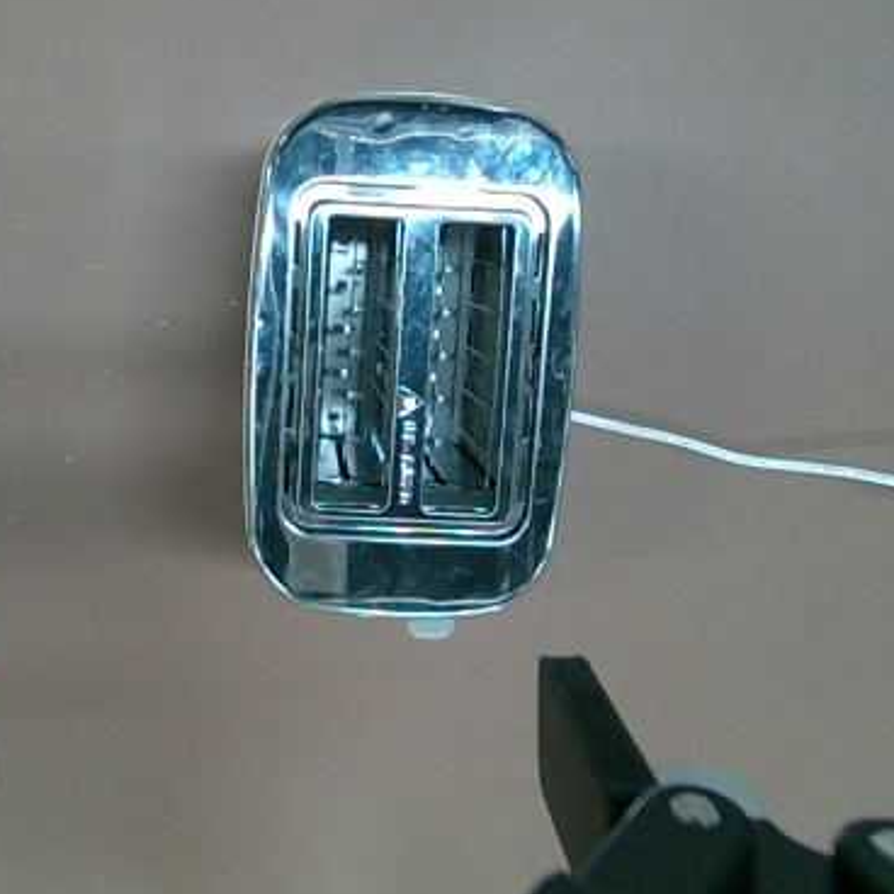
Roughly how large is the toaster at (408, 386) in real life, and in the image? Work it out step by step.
Real span ≈ 25.2 cm
Edge pixels: (396, 614), (425, 95)
Apparent span = √((425 - 396)² + (614 - 95)²) = 520 px
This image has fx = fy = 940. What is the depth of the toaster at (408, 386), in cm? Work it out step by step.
Distance = focal length · real span / apparent span = 940 · 25.2 / 520 = 45.6 cm
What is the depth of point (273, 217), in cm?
43.3
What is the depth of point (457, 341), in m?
0.526
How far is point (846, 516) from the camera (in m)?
0.645
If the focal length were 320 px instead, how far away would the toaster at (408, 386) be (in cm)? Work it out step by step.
Distance = focal length · real span / apparent span = 320 · 25.2 / 520 = 15.5 cm
